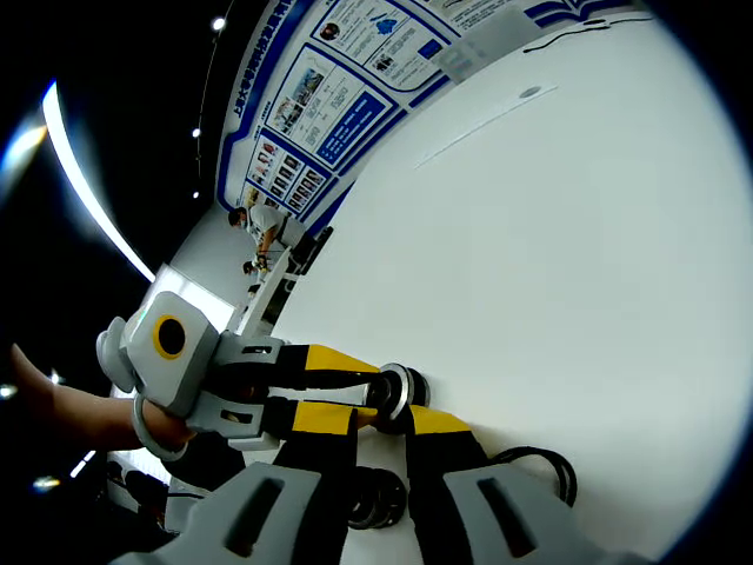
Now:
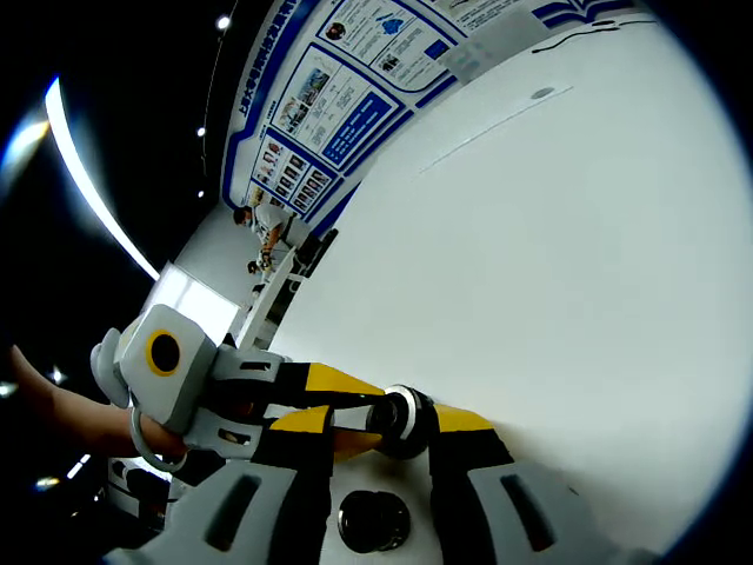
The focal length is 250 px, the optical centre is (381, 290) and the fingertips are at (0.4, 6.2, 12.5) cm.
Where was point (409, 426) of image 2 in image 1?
[400, 405]
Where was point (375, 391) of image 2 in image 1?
[371, 369]
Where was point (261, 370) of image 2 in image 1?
[263, 353]
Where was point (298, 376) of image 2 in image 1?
[298, 357]
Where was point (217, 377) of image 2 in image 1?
[220, 362]
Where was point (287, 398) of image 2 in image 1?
[288, 379]
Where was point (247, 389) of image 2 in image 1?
[249, 371]
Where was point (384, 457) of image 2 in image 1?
[379, 433]
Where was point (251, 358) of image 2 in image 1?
[252, 343]
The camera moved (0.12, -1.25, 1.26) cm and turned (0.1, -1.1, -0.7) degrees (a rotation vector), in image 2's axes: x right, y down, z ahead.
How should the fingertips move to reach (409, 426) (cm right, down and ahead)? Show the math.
In image 1: (400, 405)
Lens distortion: too large to triangulate
Depth by eye ≈ 11.2 cm
Right of the camera ≈ 1.4 cm
Down from the camera ≈ 6.9 cm
Offset = (right, down, depth) − fingertips = (1.4, 6.9, 11.2) − (0.4, 6.2, 12.5) = (1.0, 0.7, -1.3) cm
Is that point where the fingertips would close? yes
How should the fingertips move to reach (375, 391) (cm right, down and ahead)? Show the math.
In image 1: (371, 369)
Lens distortion: too large to triangulate
Depth by eye ≈ 13.4 cm
Right of the camera ≈ -0.3 cm
Down from the camera ≈ 5.7 cm
Offset = (right, down, depth) − fingertips = (-0.3, 5.7, 13.4) − (0.4, 6.2, 12.5) = (-0.7, -0.5, 0.9) cm
Is that point where the fingertips would close? maybe
